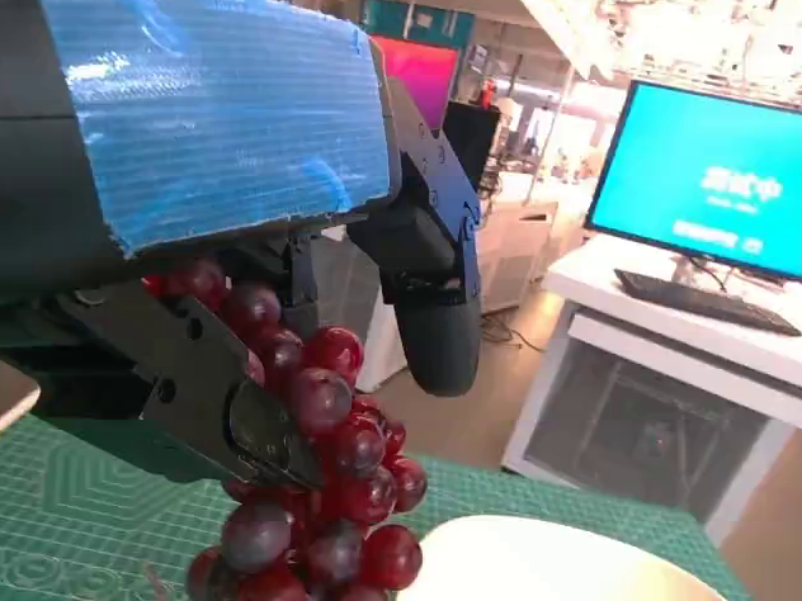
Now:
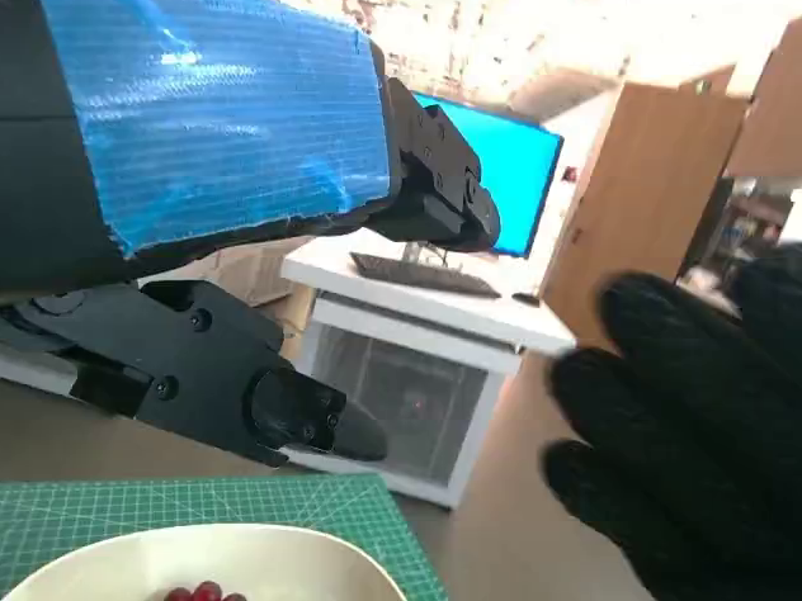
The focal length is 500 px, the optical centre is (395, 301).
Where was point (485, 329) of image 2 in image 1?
[782, 370]
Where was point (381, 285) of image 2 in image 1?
[652, 308]
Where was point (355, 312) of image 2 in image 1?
[619, 333]
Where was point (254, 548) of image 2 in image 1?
[600, 561]
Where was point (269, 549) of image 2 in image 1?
[615, 567]
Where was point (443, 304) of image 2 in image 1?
[727, 336]
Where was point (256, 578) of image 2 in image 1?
[599, 593]
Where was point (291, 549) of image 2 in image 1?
[638, 574]
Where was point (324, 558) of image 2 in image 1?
[676, 594]
